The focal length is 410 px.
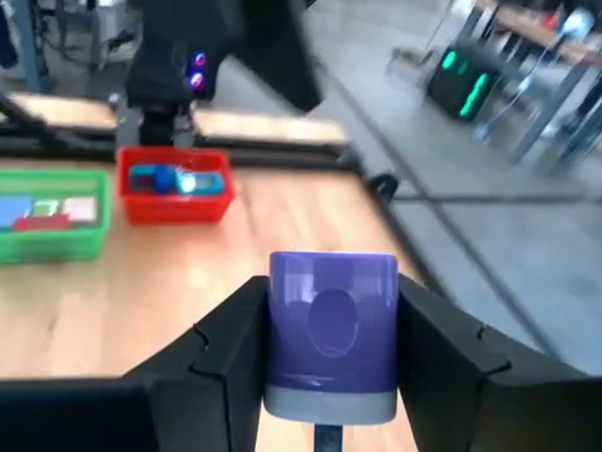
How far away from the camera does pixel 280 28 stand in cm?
15.2

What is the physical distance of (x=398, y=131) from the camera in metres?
3.067

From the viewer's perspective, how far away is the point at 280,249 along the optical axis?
23.12 inches

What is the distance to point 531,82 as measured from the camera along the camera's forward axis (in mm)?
3109

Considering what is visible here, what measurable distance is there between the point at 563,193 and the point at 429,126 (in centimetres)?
109.7

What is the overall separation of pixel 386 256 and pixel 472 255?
227.0 cm

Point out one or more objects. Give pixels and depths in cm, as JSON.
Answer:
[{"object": "lavender block", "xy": [331, 323], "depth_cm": 8.6}]

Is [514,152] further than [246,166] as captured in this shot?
Yes

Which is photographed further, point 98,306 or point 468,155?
point 468,155

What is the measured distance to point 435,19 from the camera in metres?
4.997

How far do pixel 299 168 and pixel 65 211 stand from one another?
39.5 cm

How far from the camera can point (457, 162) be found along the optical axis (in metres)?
2.951

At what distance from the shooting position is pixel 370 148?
275.2 cm

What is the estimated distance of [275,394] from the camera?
87 millimetres

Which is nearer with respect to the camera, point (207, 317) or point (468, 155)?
point (207, 317)

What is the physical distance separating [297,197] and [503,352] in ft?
2.058

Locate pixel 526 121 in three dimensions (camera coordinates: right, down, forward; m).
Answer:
(1.802, -0.839, 3.285)

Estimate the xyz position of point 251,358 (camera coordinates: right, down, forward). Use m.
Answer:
(-0.010, 0.025, 0.078)
